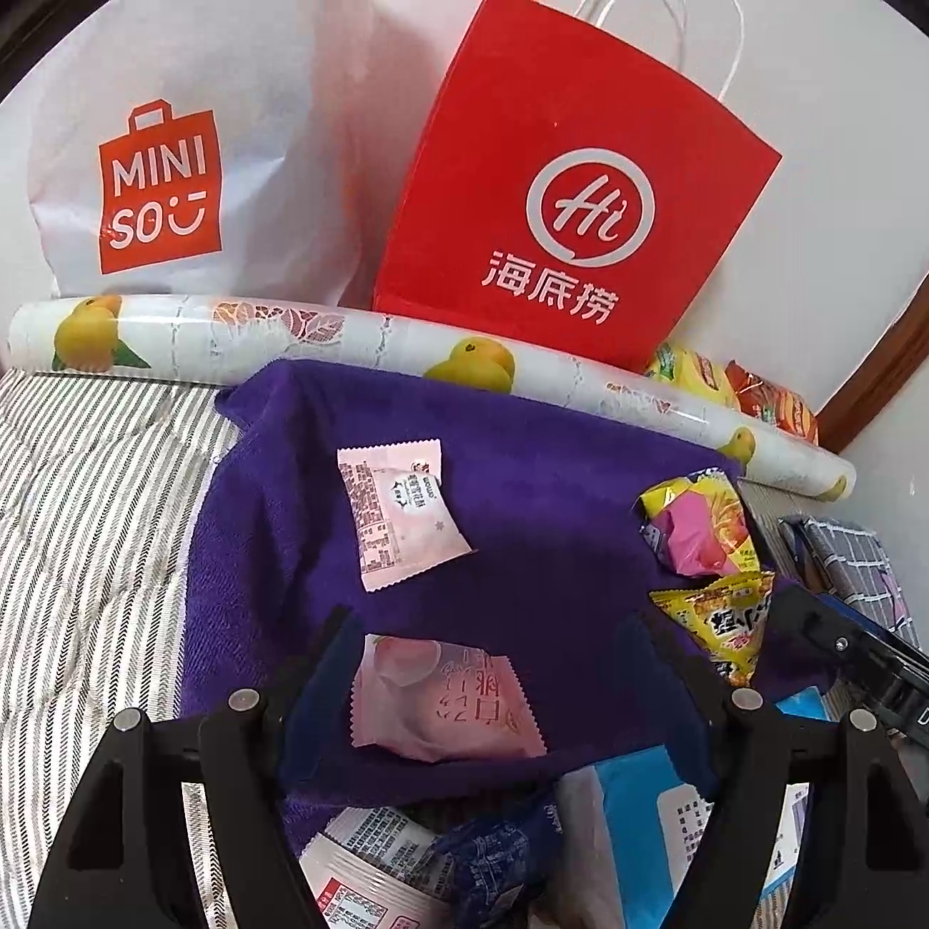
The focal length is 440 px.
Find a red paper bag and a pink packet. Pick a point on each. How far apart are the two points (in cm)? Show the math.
Red paper bag: at (579, 185), depth: about 21.3 cm
Pink packet: at (404, 527), depth: about 19.6 cm
Offset across the image: about 22.2 cm
Depth offset = 21.3 - 19.6 = 1.7 cm
Straight-line distance = sqrt(offset across the image^2 + depth offset^2) = sqrt(22.2^2 + 1.7^2) = 22.3 cm
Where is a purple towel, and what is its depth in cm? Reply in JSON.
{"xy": [539, 485], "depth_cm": 27.0}
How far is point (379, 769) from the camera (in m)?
0.114
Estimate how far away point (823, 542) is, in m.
0.322
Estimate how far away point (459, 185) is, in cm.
20.9
